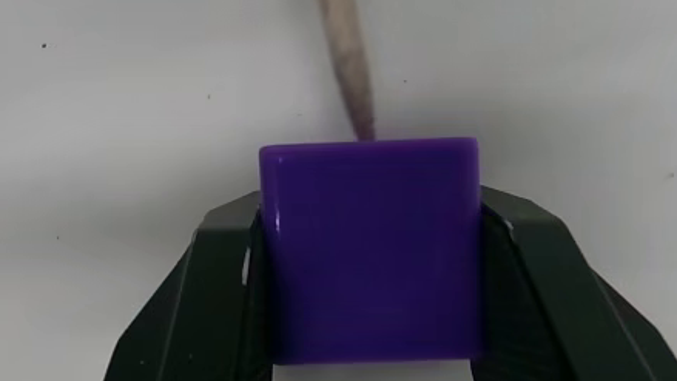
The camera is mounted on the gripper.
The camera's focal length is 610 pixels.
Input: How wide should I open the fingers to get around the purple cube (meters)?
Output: 0.027
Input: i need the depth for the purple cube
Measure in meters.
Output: 0.078
